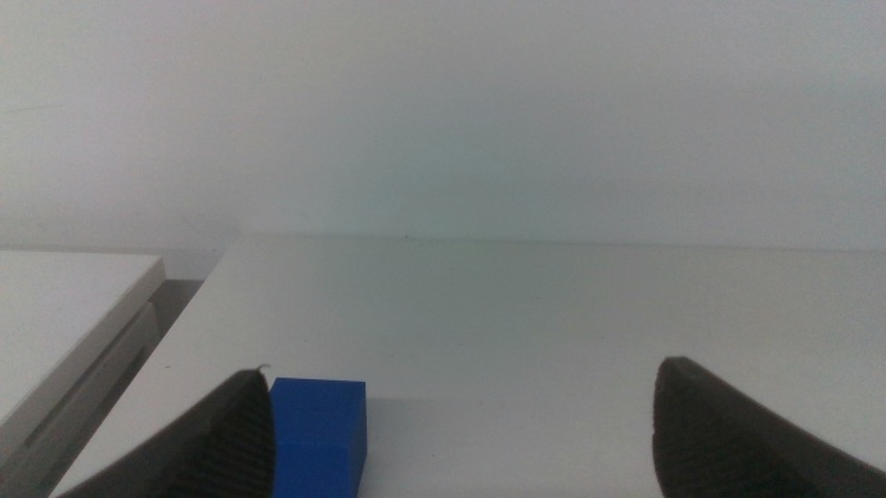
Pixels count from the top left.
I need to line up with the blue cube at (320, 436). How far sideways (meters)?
left 0.064
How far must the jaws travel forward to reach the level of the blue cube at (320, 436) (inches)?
6.1
